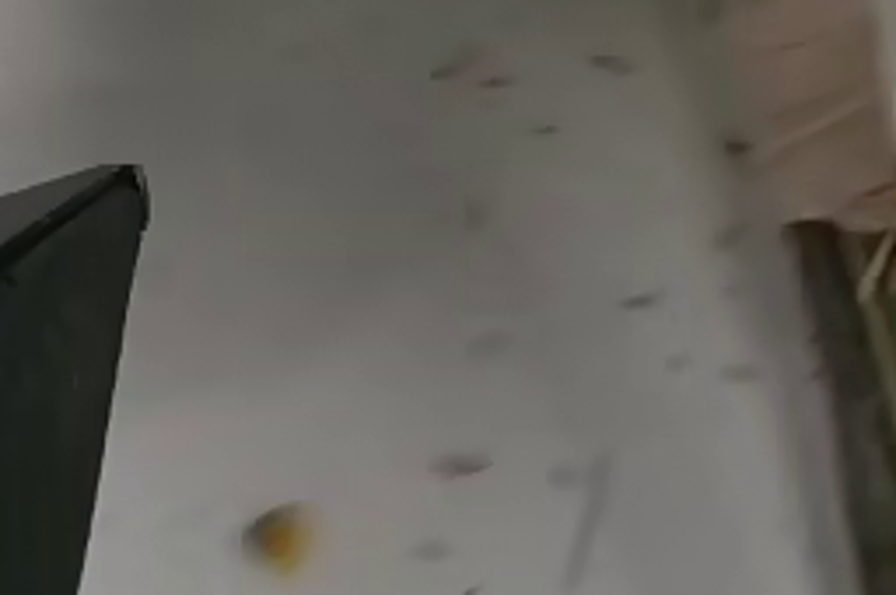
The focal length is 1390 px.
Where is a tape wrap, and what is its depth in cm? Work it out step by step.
Pixel: (817, 92)
Endpoints: (740, 124), (882, 88)
Apparent size = sqrt((882 - 740)**2 + (124 - 88)**2) = 146 px
Real size ~ 1.3 cm
Depth = focal length * real size / apparent size = 1390 * 1.3 / 146 = 12.4 cm
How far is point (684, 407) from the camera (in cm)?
14.2
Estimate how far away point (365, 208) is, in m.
0.138
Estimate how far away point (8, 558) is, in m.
0.076
